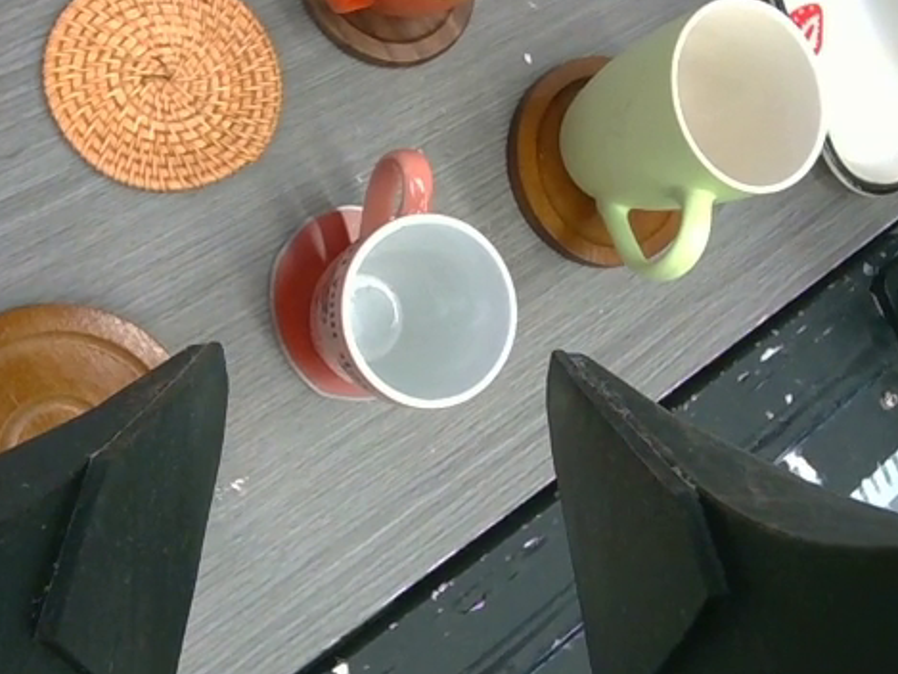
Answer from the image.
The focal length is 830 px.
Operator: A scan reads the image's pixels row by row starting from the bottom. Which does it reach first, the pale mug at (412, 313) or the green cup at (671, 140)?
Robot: the pale mug
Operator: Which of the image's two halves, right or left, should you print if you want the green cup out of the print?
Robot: left
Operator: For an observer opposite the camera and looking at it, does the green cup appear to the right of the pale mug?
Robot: no
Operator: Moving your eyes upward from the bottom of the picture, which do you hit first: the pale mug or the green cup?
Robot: the pale mug
